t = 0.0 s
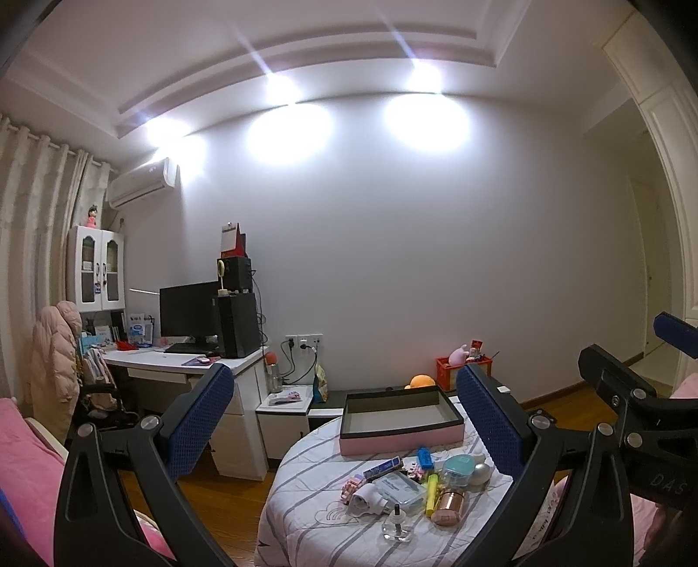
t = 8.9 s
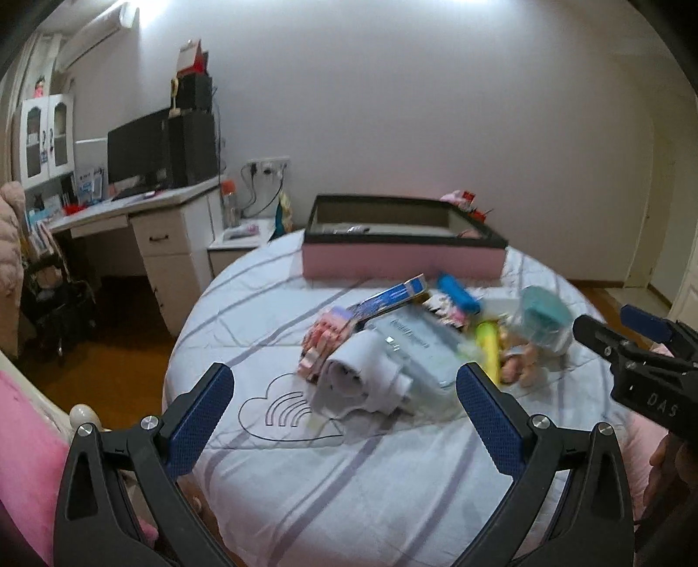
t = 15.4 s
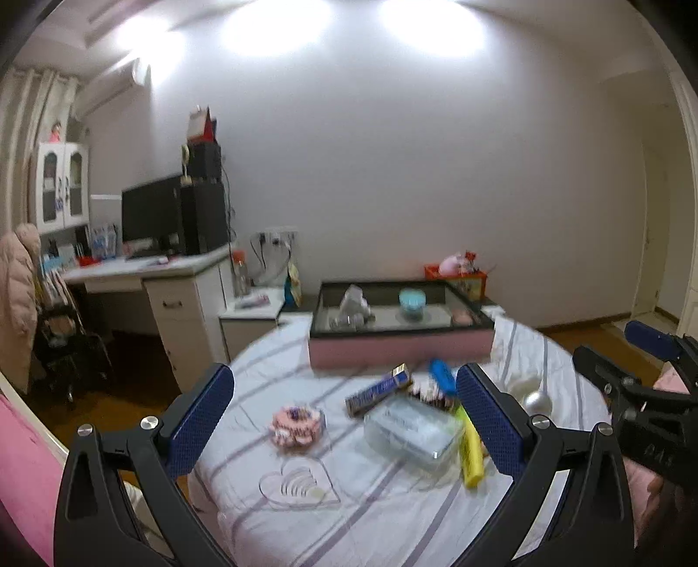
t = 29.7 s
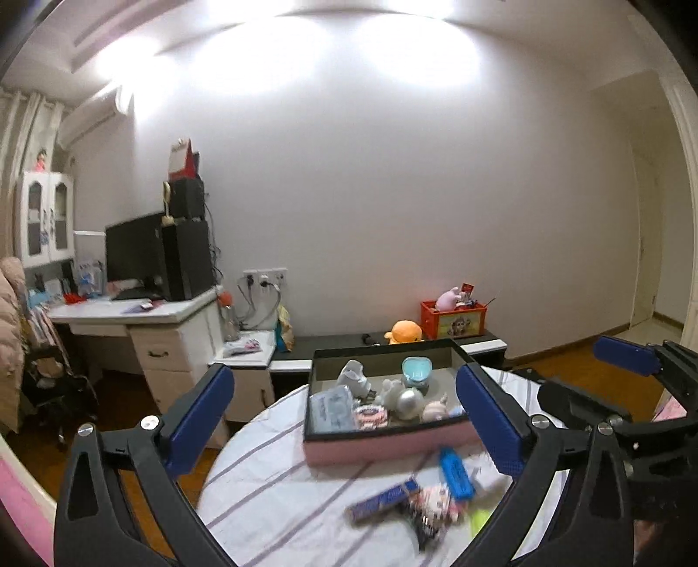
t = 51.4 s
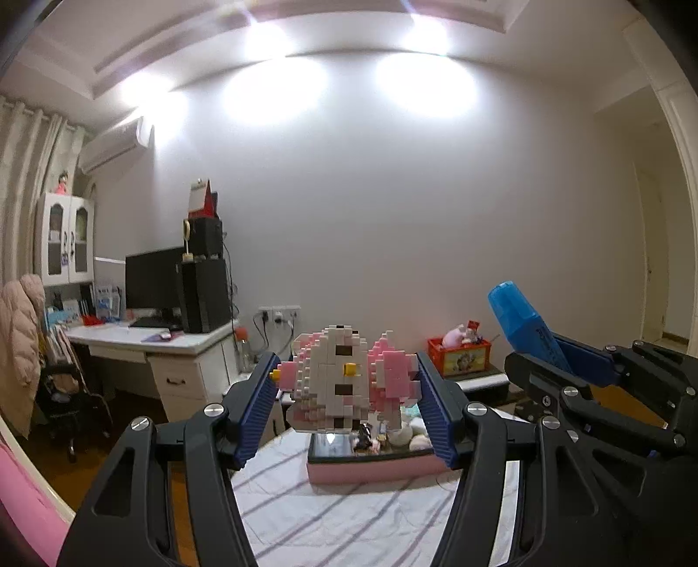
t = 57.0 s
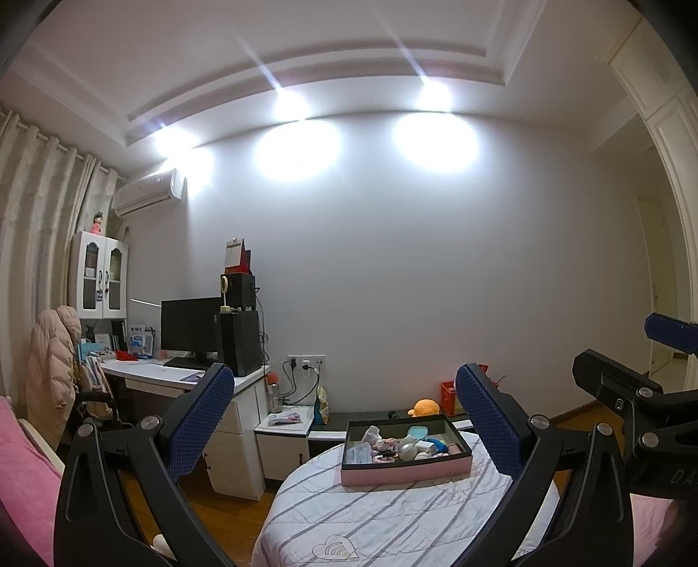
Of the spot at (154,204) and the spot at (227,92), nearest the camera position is the spot at (227,92).
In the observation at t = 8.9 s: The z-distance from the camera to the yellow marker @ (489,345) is 0.7 ft.
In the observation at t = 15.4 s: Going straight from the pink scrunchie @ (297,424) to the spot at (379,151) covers 4.6 ft.
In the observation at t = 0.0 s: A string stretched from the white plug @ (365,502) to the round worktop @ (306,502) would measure 0.4 ft.
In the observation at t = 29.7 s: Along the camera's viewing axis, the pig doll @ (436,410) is 1.0 ft out.
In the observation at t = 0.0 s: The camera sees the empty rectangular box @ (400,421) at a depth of 2.1 ft.
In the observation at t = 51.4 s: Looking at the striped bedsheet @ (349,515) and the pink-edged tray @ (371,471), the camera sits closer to the striped bedsheet.
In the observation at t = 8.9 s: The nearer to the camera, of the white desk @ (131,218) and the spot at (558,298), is the spot at (558,298).
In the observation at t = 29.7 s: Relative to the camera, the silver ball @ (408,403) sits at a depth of 1.1 ft.
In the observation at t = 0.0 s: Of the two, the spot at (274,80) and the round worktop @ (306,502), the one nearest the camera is the round worktop @ (306,502).
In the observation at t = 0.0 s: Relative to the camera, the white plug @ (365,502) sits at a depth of 1.1 ft.
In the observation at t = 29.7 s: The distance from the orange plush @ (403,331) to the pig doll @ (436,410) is 2.9 ft.
